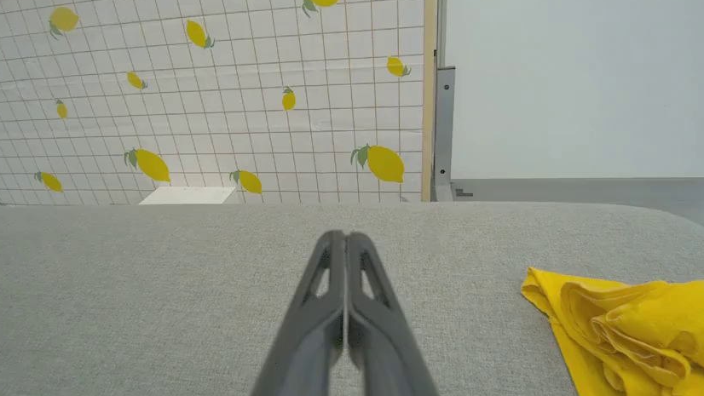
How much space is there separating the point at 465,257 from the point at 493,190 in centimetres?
82.6

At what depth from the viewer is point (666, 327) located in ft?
0.73

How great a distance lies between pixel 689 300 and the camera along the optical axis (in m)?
0.23

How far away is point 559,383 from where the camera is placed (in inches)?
9.73

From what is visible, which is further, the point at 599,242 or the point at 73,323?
the point at 599,242

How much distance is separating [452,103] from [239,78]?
491mm

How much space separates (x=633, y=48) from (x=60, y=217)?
1112 mm

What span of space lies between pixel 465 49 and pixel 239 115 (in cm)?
53.6

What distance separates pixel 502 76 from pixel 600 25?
0.21 meters

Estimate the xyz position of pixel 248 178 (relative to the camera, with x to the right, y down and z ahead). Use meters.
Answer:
(-0.255, -0.048, 1.027)

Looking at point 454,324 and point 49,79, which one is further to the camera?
point 49,79

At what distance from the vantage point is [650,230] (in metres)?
0.40

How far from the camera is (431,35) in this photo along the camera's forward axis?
0.82m

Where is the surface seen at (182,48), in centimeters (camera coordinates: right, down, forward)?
(-36.5, -32.3, 89.4)

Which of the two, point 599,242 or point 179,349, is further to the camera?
point 599,242

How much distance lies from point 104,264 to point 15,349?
103mm

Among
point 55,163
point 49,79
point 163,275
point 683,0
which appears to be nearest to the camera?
point 163,275

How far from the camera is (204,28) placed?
0.87m

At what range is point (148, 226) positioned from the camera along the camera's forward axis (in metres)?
0.45

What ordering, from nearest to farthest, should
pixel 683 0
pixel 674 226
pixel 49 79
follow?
pixel 674 226 → pixel 683 0 → pixel 49 79

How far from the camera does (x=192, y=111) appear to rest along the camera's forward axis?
37.88 inches

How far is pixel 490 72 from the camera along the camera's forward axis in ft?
3.27

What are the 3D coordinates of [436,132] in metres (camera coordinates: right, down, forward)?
(0.197, -0.153, 0.999)
